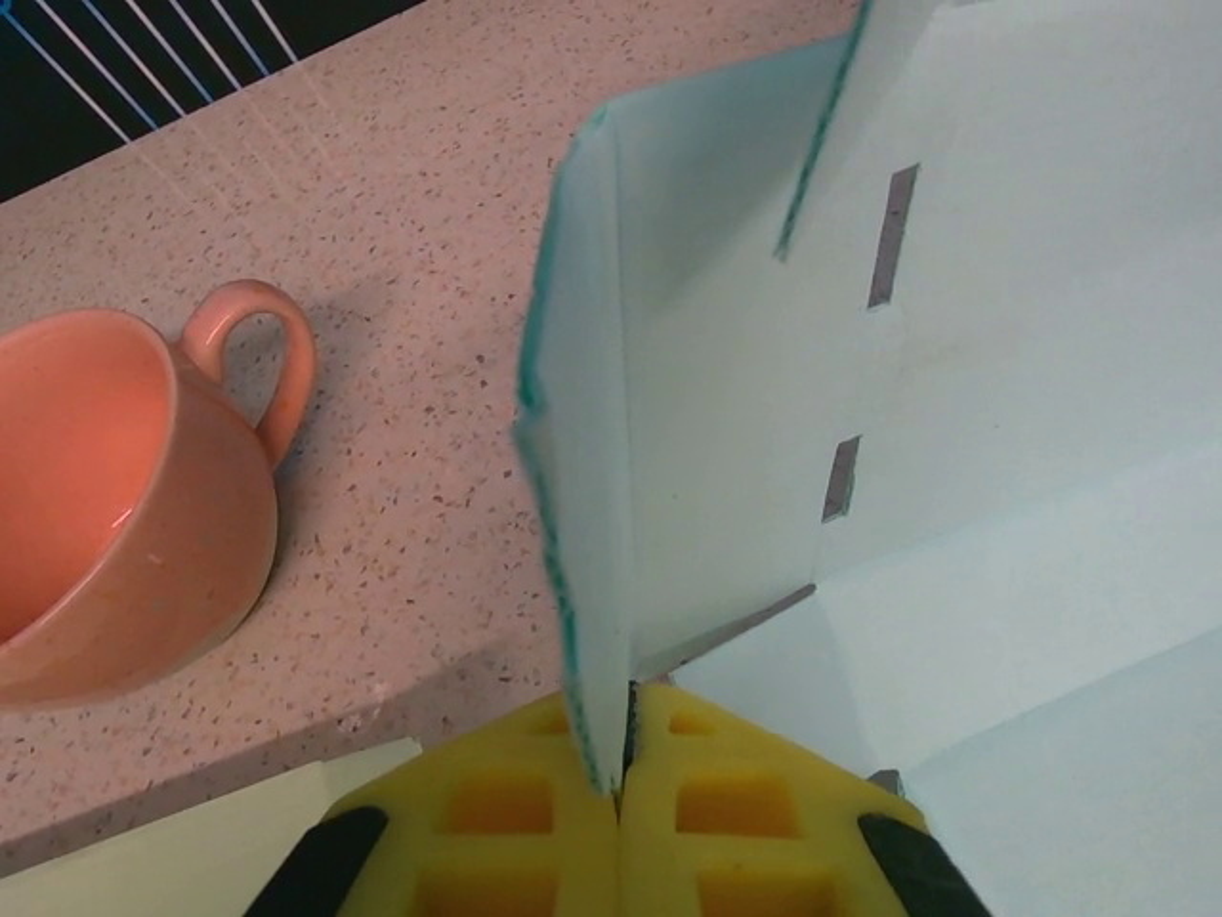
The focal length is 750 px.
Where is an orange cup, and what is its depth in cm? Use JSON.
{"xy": [184, 553], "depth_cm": 19.7}
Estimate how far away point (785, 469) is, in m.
0.12
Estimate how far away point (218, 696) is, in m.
0.24
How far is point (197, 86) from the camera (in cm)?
42.1
